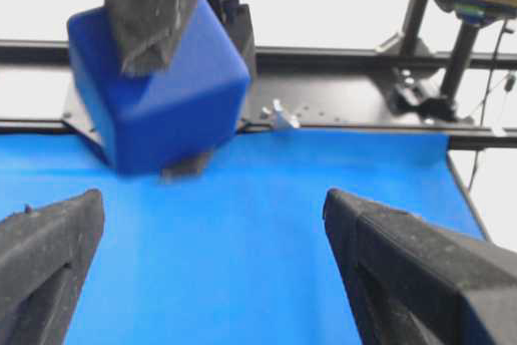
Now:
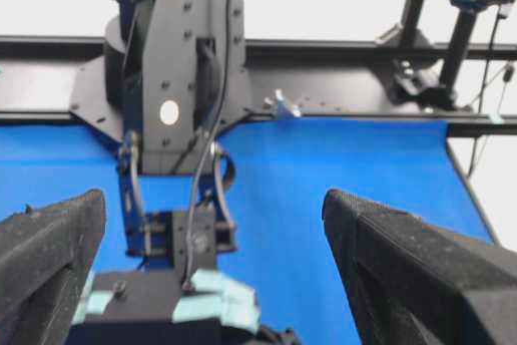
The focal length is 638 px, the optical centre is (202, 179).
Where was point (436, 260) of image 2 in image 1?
on the gripper
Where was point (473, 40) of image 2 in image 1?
[476, 49]
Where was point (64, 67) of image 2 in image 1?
[56, 74]
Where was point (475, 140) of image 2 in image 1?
[476, 153]
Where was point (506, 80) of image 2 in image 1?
[507, 90]
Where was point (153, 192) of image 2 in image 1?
[147, 204]
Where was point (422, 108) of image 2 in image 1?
[422, 119]
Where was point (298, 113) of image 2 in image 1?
[296, 124]
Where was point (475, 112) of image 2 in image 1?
[477, 124]
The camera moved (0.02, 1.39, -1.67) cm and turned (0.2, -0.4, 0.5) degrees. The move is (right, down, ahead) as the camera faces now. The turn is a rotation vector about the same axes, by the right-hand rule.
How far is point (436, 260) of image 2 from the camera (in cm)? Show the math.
Match in image 1: it moves with the camera, so can't triangulate
Estimated depth ≈ 10.5 cm
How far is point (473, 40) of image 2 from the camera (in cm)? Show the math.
Match in image 1: (476, 49)
Lens distortion: small
Without the rotation = (476, 49) rotated by (-0.2, 0.4, -0.5) degrees = (480, 49)
Disparity in y = 49 − 40 = 9 px, too small to triangulate
Estimated depth ≈ 87.1 cm
